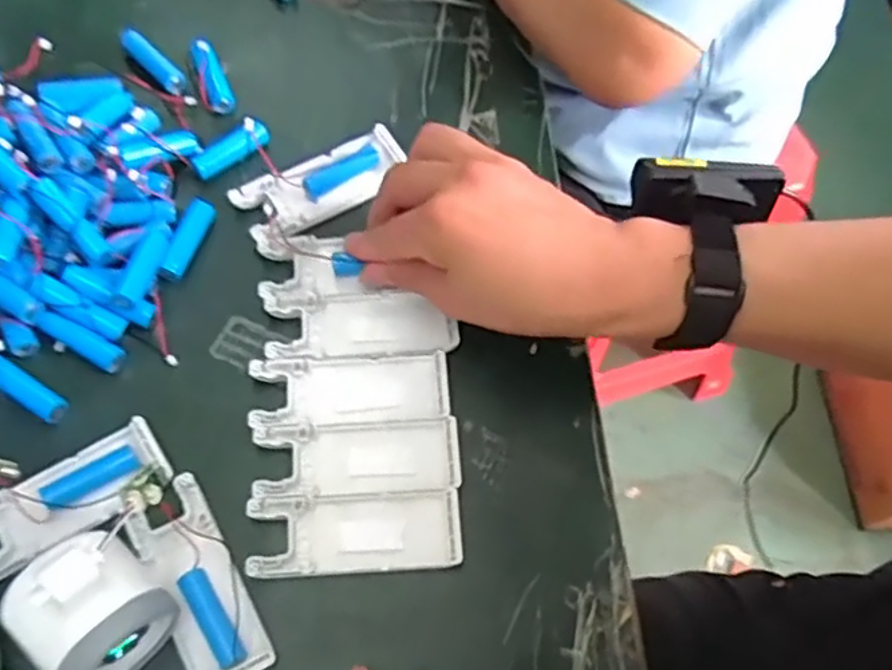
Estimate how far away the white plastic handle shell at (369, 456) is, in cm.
40.1
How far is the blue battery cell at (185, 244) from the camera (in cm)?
44.3
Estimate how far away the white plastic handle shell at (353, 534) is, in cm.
38.7
